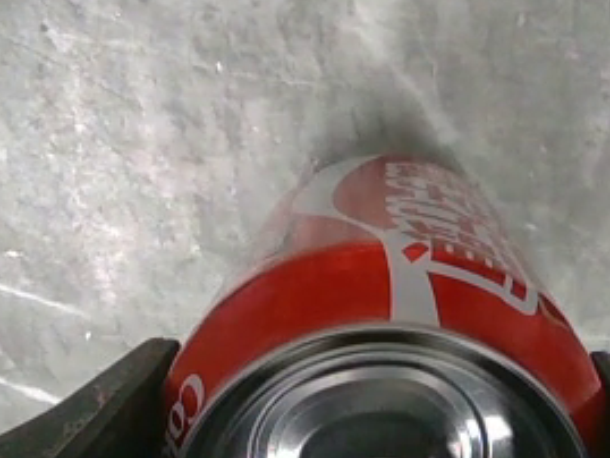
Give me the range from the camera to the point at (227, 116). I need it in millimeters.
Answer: I'd estimate 225 millimeters.
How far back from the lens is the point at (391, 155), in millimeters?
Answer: It's 214 millimeters away.
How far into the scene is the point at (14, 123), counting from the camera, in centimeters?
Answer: Roughly 23.1 centimeters.
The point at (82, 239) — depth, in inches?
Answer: It's roughly 9.5 inches from the lens.
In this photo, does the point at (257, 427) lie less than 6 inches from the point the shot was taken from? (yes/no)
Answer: Yes.
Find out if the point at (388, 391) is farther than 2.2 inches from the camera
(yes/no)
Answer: Yes.
